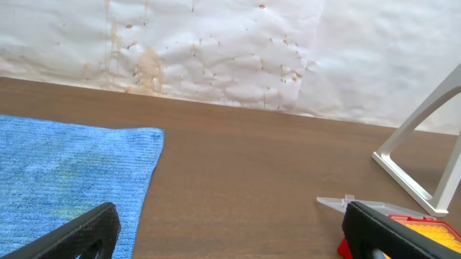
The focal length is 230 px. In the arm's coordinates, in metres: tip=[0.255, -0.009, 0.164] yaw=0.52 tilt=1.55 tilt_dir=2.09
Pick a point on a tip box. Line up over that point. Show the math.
Tip box: at (425, 226)
Going straight down, the gripper lands: below the picture
Gap right in the picture ≈ 0.251 m
Gap up in the picture ≈ 0.134 m
Picture right, in the arm's axes = (cos(yaw), sin(yaw)) = (cos(0.52), sin(0.52)) = (0.868, 0.497)
Picture up, in the arm's axes = (-sin(yaw), cos(yaw)) = (-0.497, 0.868)
Move = gap right × picture right + gap up × picture up = 0.251 × (0.868, 0.497) + 0.134 × (-0.497, 0.868) = (0.151, 0.241) m
New position = tip + move = (0.255, -0.009) + (0.151, 0.241) = (0.406, 0.232) m
Length of the move = √(0.151² + 0.241²) = 0.284 m
Lined up before moving (within 0.02 m)? 0.284 ≥ 0.02, so no
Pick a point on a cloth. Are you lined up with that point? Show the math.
Cloth: at (65, 180)
Going straight down, the gripper lands: below the picture
Gap right in the picture ≈ -0.197 m
Gap up in the picture ≈ 0.160 m
Picture right, in the arm's axes = (cos(yaw), sin(yaw)) = (cos(0.52), sin(0.52)) = (0.868, 0.497)
Picture up, in the arm's axes = (-sin(yaw), cos(yaw)) = (-0.497, 0.868)
Move = gap right × picture right + gap up × picture up = -0.197 × (0.868, 0.497) + 0.160 × (-0.497, 0.868) = (-0.251, 0.041) m
New position = tip + move = (0.255, -0.009) + (-0.251, 0.041) = (0.004, 0.032) m
Length of the move = √((-0.251)² + 0.041²) = 0.254 m
Lined up (within 0.02 m)? 0.254 ≥ 0.02, so no
